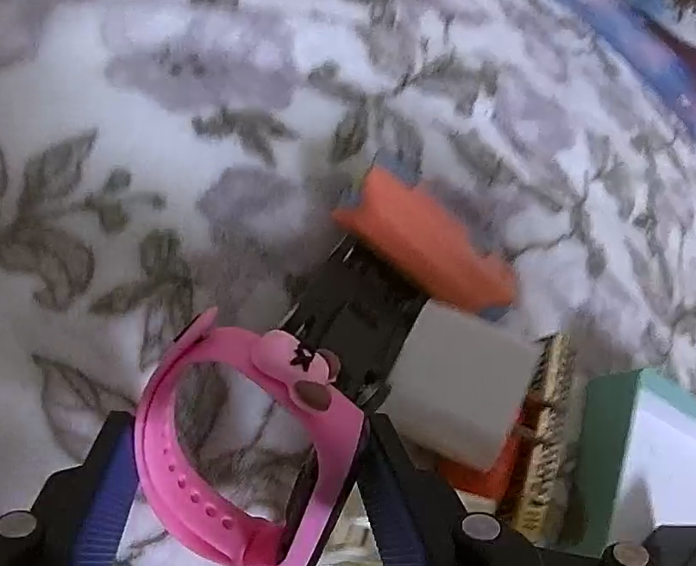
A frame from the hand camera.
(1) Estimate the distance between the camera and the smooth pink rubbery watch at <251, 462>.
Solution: 0.152 m.
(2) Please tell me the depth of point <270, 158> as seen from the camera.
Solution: 0.185 m.
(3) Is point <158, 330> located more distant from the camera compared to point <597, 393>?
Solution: No.
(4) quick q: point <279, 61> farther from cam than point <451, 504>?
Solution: Yes.
